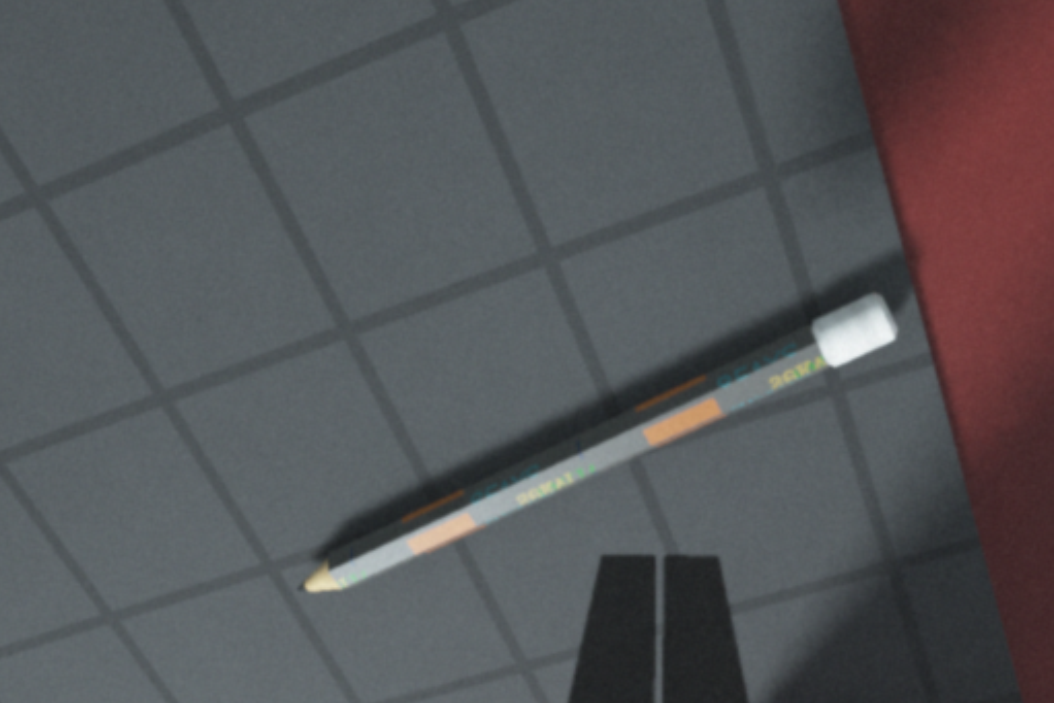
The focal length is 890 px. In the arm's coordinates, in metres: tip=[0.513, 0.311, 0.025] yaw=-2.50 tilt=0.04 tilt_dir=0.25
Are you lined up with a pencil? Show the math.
Pencil: pixel (613, 442)
Going straight down, the gripper lands at: (672, 443)
Error right in the image ≈ -0.011 m
Error up in the image ≈ 0.004 m
Image right, in the arm's axes = (cos(yaw), sin(yaw)) = (cos(-2.50), sin(-2.50)) = (-0.801, -0.598)
Image up, in the arm's axes = (-sin(yaw), cos(yaw)) = (0.598, -0.801)
Move = error right × image right + error up × image up = -0.011 × (-0.801, -0.598) + 0.004 × (0.598, -0.801) = (0.011, 0.003) m
Target = tip + move = (0.513, 0.311) + (0.011, 0.003) = (0.524, 0.314) m
Length of the move = √(0.011² + 0.003²) = 0.011 m
Lined up (within 0.02 m)? 0.011 < 0.02, so yes
